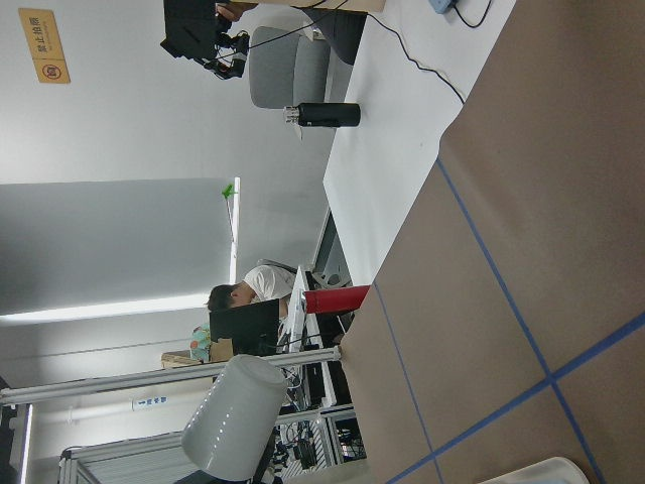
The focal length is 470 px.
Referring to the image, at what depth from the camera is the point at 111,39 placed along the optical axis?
241.4cm

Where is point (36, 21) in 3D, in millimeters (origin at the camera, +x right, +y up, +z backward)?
(-1399, 1067, -2259)

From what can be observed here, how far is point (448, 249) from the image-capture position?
2.595 feet

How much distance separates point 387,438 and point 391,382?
156 mm

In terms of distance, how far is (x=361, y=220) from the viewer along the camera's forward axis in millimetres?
1450

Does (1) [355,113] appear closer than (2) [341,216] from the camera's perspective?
Yes

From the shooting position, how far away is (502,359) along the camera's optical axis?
26.58 inches

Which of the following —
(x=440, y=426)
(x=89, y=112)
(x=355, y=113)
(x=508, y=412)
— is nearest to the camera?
(x=508, y=412)

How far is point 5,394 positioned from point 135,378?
303 millimetres

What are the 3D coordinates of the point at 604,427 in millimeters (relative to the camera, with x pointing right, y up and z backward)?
(309, -206, -512)

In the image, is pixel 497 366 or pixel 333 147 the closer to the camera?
pixel 497 366

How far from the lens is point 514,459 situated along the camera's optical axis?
66.6cm

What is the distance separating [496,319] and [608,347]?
19.1 cm

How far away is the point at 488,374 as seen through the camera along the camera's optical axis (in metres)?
0.712

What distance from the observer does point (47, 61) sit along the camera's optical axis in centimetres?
241.1

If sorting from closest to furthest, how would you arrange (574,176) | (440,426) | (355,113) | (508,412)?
(574,176)
(508,412)
(440,426)
(355,113)

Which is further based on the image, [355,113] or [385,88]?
[355,113]

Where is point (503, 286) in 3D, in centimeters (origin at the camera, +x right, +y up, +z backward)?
(25.6, -6.6, -66.3)

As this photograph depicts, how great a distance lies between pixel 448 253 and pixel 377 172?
0.563 meters

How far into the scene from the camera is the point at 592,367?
1.715 feet

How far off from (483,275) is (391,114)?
629mm

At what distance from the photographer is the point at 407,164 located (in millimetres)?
1135

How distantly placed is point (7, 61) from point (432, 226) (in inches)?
99.63
